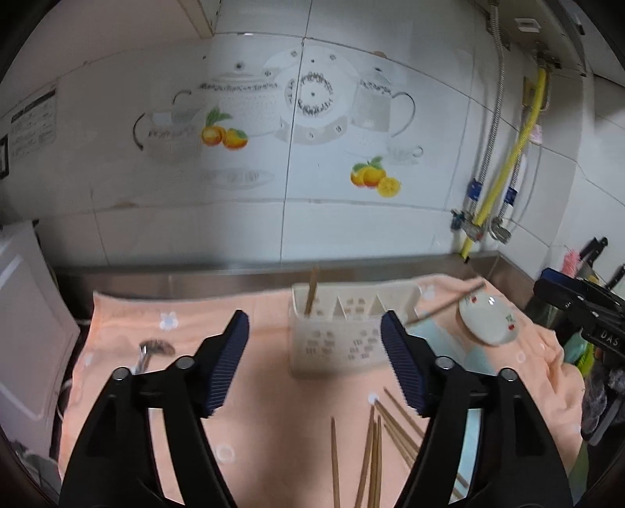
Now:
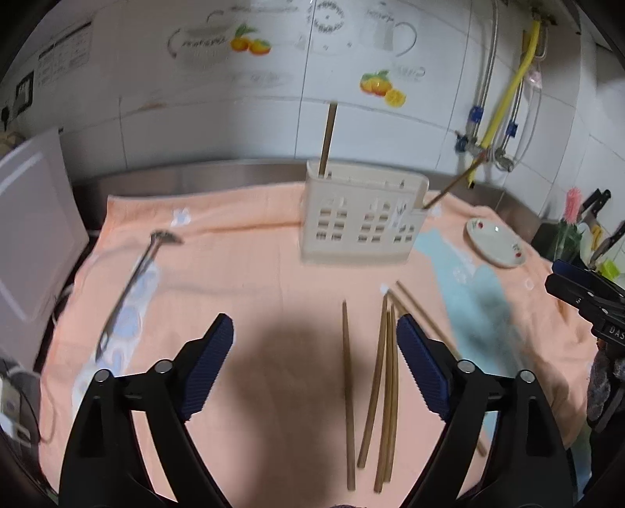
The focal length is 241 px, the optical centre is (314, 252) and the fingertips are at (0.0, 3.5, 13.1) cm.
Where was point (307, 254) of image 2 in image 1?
[296, 371]
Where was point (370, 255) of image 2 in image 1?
[359, 366]
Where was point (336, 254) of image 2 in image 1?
[325, 370]
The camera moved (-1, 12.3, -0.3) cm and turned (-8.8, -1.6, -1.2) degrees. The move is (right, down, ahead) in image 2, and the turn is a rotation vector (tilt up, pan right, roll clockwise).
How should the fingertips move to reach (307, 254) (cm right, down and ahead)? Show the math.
Match in image 1: (296, 371)
Lens distortion: too large to triangulate
Depth by eye ≈ 36.4 cm
Right of the camera = (x − centre x) × depth ÷ focal length = (307 − 314) × 36.4 ÷ 241 = -1.1 cm
Down from the camera = (y − centre y) × depth ÷ focal length = (254 − 252) × 36.4 ÷ 241 = 0.3 cm
From the fingertips = (right, down, depth) − fingertips = (-1.1, 0.3, 36.4) − (0.0, 3.5, 13.1) = (-1.1, -3.2, 23.3) cm
Would closing now pinch that exact spot? no
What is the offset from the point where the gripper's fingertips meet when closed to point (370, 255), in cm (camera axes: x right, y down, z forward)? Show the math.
Match in image 1: (359, 366)
Lens distortion: too large to triangulate
Depth by eye ≈ 37.2 cm
Right of the camera = (x − centre x) × depth ÷ focal length = (370 − 314) × 37.2 ÷ 241 = 8.6 cm
Down from the camera = (y − centre y) × depth ÷ focal length = (255 − 252) × 37.2 ÷ 241 = 0.5 cm
From the fingertips = (right, down, depth) − fingertips = (8.6, 0.5, 37.2) − (0.0, 3.5, 13.1) = (8.6, -3.0, 24.1) cm
Would closing now pinch that exact spot? no
